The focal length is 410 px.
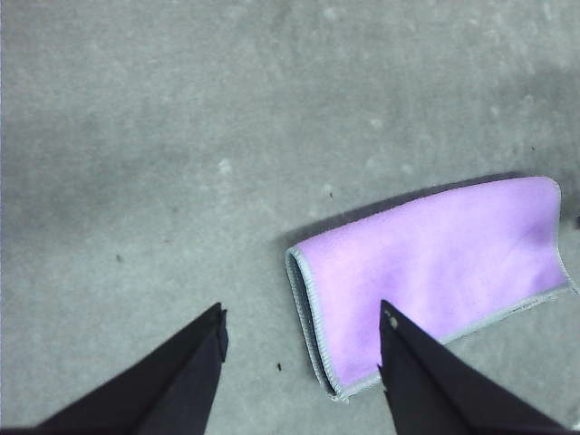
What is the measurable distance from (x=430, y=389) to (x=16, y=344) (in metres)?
0.231

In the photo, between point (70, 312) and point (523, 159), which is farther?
point (523, 159)

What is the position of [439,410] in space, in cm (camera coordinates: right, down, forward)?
(2.7, 3.8, 8.1)

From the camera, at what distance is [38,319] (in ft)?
0.751

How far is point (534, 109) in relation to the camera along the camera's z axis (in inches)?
15.75

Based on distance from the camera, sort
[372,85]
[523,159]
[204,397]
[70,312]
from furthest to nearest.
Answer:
[523,159]
[372,85]
[70,312]
[204,397]

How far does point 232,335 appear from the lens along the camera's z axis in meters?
0.269

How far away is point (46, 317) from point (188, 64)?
0.577 ft

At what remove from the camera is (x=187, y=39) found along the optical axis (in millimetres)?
275

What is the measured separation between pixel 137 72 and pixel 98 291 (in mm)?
137

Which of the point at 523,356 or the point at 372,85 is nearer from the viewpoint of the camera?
the point at 372,85

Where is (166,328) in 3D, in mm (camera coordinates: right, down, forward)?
(-83, 69, 254)

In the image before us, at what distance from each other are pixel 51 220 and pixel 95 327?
0.066 meters

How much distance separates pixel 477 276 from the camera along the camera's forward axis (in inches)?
13.41

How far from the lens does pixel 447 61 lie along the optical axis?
36.1cm

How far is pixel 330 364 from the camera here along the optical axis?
0.276 metres

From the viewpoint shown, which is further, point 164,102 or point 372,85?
point 372,85

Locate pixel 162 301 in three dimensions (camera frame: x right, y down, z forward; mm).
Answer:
(-86, 52, 255)

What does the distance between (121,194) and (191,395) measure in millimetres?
187

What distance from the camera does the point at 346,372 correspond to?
280 millimetres

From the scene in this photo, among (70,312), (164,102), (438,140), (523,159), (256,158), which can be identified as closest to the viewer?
(70,312)

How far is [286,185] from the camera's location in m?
0.293

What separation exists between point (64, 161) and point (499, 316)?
34.8cm
